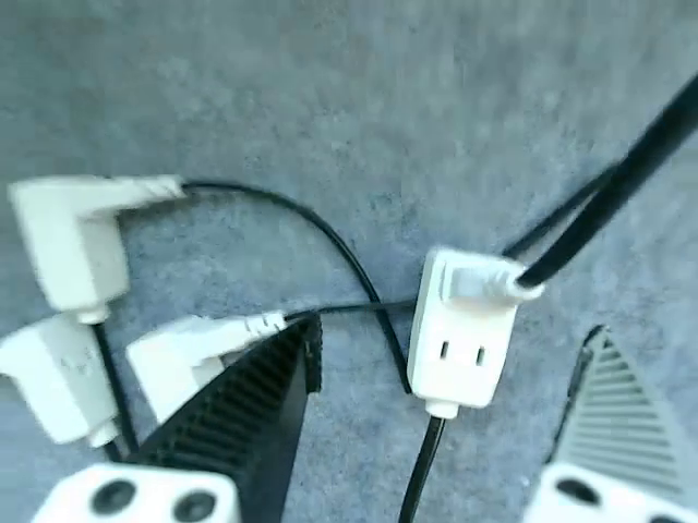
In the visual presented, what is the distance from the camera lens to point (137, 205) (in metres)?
0.184

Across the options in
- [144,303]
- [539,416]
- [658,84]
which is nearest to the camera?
[658,84]

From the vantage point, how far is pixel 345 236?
18.6 cm

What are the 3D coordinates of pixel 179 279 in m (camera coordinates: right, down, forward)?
(-0.070, 0.007, 0.203)

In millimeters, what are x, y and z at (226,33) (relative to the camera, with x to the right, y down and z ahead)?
(-44, -83, 179)

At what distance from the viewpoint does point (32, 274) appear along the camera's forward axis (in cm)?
21.7

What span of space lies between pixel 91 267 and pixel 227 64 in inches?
3.56

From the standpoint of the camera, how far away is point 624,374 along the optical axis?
0.330ft

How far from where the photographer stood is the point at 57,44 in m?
0.192

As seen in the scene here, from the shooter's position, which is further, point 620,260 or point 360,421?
point 360,421

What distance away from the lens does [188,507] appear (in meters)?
0.073

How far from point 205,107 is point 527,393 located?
0.161m

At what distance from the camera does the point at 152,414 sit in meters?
0.219

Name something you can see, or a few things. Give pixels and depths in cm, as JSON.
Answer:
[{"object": "white outlet socket", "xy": [458, 340], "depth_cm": 15.9}]

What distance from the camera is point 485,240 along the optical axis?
6.94 inches

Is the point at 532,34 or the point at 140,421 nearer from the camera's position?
the point at 532,34

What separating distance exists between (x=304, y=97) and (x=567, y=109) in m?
0.090

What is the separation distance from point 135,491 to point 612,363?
9.4cm
